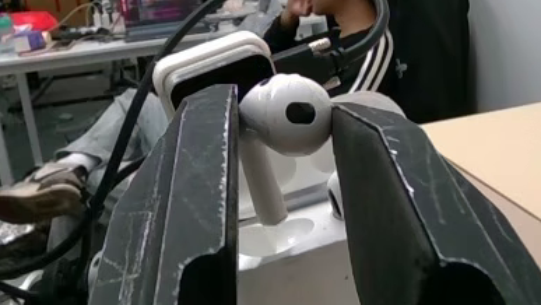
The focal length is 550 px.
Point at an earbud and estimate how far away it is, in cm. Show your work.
Pixel: (287, 109)
Edges: (259, 84), (322, 142)
Apparent span = sqrt((322 - 259)^2 + (142 - 84)^2) = 86 px
Actual span ≈ 1.6 cm
Depth = focal length * actual span / apparent span = 550 * 1.6 / 86 = 10.2 cm
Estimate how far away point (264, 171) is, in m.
0.12
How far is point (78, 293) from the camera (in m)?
0.29
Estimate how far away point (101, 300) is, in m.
0.06
